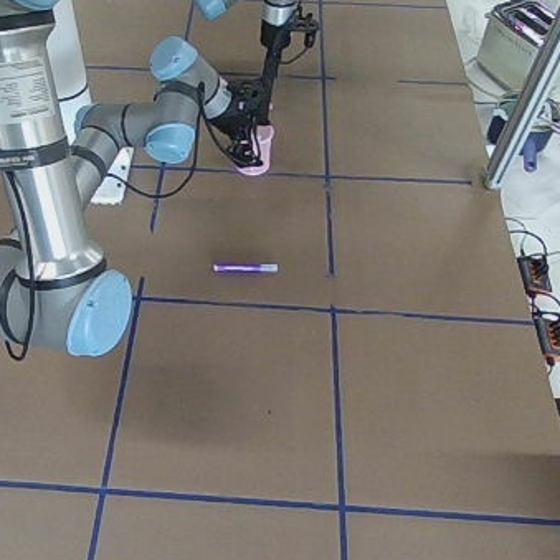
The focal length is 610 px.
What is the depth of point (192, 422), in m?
1.09
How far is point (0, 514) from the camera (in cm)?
100.1
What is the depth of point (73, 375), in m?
1.15
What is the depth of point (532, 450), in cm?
106.4
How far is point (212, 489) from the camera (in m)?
1.02
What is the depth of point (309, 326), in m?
1.22
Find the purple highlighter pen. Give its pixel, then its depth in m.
(222, 266), 1.290 m
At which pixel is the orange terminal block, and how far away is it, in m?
(550, 329), 1.289 m
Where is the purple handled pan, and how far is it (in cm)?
(541, 137), 162.2 cm
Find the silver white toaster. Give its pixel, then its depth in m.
(514, 32), 1.738 m
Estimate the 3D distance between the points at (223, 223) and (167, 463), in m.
0.57
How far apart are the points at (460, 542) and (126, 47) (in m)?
1.55
